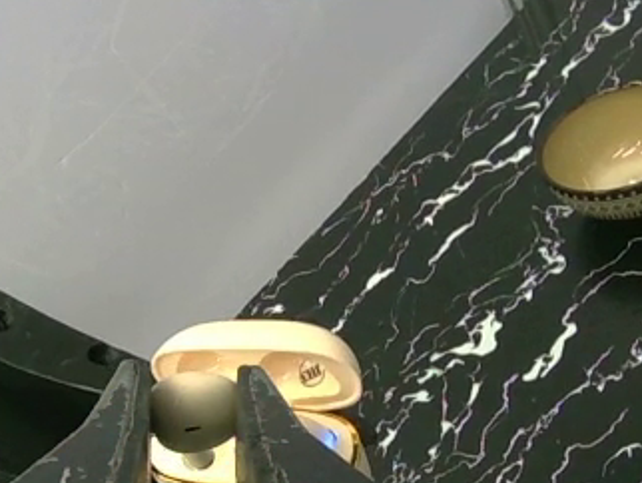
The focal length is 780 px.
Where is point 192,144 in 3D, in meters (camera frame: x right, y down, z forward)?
(-0.120, -0.089, 0.721)

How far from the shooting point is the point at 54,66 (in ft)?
2.064

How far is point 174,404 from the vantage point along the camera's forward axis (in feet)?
0.435

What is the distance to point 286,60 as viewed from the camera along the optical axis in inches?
29.78

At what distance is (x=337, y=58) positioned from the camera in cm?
78.9

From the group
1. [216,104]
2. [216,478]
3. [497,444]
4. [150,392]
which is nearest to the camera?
[150,392]

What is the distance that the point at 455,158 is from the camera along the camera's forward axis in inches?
29.27

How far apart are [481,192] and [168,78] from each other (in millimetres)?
290

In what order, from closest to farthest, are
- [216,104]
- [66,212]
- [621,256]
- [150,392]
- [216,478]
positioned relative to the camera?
1. [150,392]
2. [216,478]
3. [621,256]
4. [66,212]
5. [216,104]

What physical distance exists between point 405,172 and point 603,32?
21.5cm

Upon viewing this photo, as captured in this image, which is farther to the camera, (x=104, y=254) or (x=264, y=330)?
(x=104, y=254)

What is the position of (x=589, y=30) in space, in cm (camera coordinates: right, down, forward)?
(24.6, -19.5, 77.9)

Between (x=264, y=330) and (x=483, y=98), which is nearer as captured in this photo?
(x=264, y=330)

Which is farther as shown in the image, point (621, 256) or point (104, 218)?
point (104, 218)

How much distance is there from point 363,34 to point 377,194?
0.539 ft

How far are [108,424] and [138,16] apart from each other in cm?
60.7

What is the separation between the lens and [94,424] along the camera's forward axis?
0.357 ft

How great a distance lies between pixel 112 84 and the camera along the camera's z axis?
662 mm

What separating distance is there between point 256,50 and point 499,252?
0.289 m

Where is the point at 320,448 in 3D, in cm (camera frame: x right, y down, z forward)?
(0.0, 2.7, 10.2)

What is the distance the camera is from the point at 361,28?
0.798 metres

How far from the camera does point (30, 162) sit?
2.088 ft

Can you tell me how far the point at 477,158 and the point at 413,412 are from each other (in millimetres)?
261
